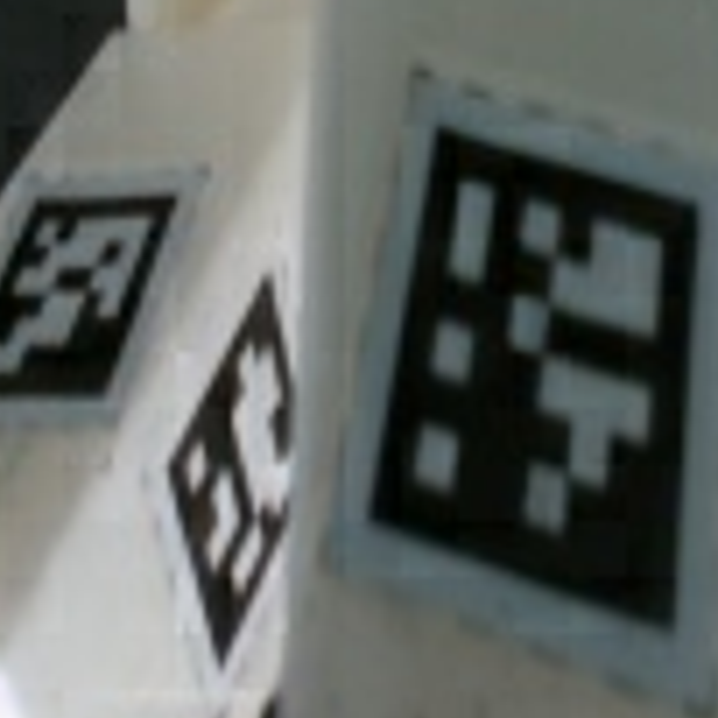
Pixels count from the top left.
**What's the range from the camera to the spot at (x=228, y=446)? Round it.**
14 cm

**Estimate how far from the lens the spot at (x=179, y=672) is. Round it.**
13 cm

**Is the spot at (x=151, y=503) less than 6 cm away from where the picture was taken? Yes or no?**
no

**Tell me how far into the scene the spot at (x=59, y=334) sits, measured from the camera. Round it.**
13 cm

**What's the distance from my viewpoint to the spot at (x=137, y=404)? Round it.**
12 cm

